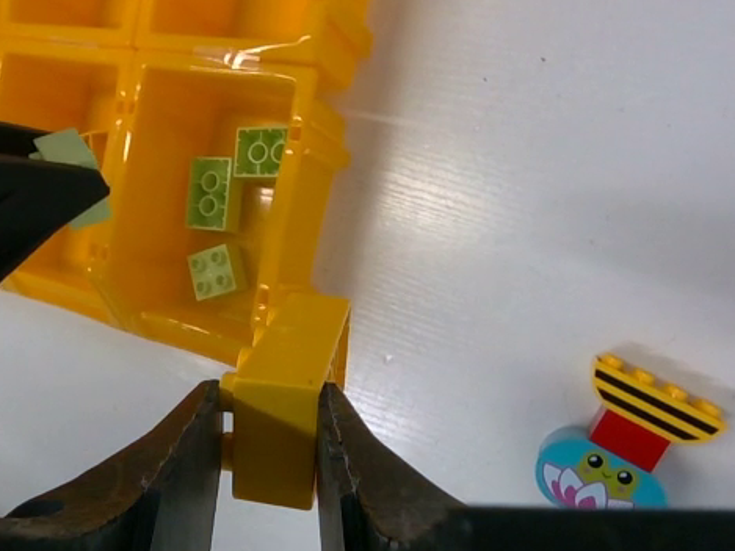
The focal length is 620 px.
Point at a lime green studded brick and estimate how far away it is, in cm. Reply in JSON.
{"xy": [213, 268], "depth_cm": 40.9}
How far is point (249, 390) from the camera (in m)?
0.137
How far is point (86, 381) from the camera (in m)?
0.490
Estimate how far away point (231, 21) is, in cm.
41.8
